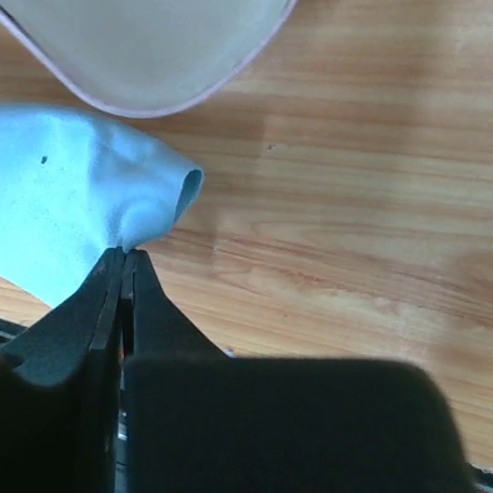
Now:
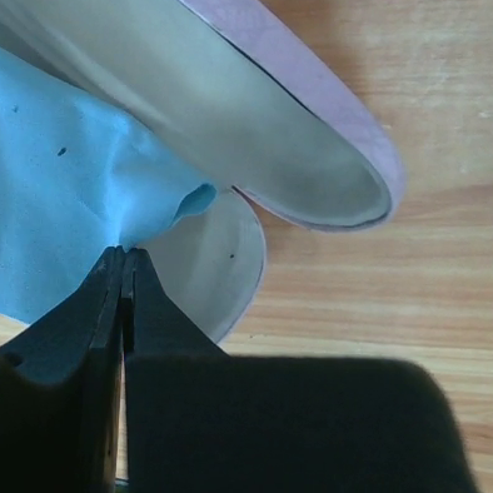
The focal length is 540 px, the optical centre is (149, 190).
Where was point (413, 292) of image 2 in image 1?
out of view
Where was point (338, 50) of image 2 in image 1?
out of view
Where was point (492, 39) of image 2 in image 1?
out of view
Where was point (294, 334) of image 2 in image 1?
[331, 144]
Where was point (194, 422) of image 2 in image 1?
on the gripper
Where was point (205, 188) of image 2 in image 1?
moved
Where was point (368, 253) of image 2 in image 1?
[458, 4]
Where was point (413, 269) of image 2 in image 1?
out of view
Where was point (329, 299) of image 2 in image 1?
[388, 86]
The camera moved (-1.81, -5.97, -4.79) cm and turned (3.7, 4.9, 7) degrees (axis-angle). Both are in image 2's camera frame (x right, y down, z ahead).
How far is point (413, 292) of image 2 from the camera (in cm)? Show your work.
Match in image 1: out of view, so can't triangulate
Depth ≈ 17.2 cm
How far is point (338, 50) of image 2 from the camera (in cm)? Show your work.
Match in image 1: out of view, so can't triangulate
Depth ≈ 14.5 cm
